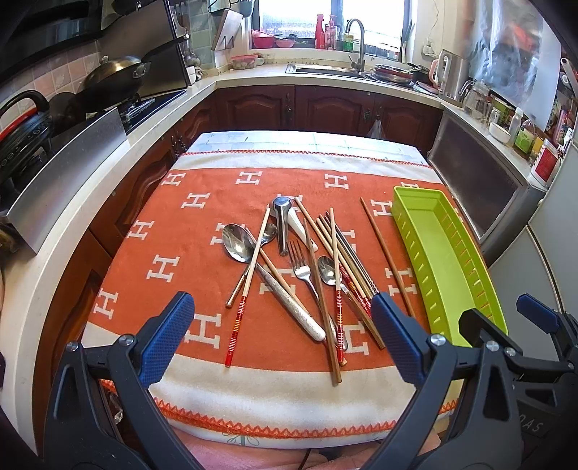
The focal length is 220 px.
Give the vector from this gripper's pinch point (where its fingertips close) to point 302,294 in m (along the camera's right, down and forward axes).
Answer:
(0.025, 0.051, 0.143)

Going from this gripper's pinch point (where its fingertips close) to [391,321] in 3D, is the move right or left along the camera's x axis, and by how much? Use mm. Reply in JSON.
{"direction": "right", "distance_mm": 49}

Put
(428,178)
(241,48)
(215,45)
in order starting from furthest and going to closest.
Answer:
(241,48)
(215,45)
(428,178)

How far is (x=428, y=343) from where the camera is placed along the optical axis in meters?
0.06

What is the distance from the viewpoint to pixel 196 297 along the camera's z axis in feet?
0.88

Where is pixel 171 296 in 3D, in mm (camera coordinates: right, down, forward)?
(-151, 94, 265)

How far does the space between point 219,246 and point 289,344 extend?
0.570ft

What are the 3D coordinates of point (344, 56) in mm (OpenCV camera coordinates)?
(387, -1088, 1071)

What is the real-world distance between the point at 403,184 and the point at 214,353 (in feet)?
1.54

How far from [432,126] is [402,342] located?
3.972 feet

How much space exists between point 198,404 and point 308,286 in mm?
204

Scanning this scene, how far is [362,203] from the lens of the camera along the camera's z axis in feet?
1.26

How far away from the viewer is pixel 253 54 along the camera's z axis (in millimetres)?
1060

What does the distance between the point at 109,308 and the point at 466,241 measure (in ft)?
1.89

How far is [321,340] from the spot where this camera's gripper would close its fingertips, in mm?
142

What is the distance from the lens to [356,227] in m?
0.35

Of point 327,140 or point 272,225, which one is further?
point 327,140

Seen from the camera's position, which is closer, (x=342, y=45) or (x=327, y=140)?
(x=327, y=140)

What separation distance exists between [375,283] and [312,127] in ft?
2.84

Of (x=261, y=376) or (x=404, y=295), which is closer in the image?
(x=261, y=376)

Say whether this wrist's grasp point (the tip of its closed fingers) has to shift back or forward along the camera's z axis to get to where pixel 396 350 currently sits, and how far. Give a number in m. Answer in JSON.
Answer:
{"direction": "back", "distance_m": 0.054}

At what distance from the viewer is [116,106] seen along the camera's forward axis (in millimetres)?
558

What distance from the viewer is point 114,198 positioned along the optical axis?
1.167ft

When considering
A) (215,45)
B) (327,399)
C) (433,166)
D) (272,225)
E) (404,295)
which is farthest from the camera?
(433,166)

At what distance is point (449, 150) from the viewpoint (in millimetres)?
783

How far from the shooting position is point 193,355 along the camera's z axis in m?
0.21

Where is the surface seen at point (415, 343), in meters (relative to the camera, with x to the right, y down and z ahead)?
(0.051, 0.045, 0.066)
